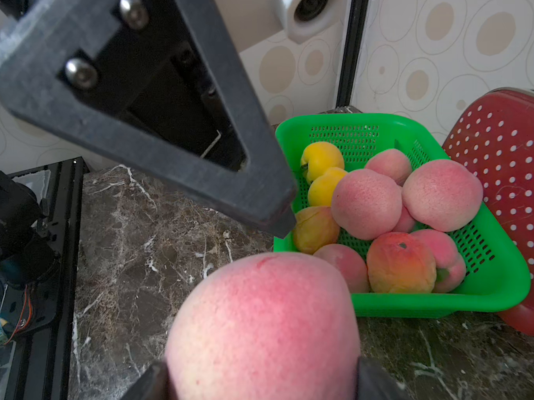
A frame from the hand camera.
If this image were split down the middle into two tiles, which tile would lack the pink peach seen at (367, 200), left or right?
left
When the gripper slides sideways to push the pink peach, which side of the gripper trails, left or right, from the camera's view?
left
